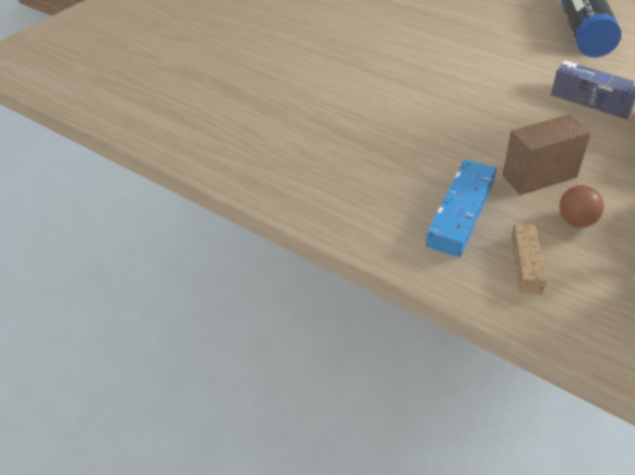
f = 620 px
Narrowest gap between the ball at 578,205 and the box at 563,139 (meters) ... 0.037 meters
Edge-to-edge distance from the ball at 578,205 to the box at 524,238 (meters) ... 0.037 meters
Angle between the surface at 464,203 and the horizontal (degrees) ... 0 deg
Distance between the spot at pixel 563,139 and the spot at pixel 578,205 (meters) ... 0.082 meters
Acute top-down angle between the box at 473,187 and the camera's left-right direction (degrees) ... 63 deg
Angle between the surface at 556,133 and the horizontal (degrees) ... 1 deg
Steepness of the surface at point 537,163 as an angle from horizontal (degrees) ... 90 deg
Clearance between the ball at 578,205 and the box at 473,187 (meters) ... 0.080 meters
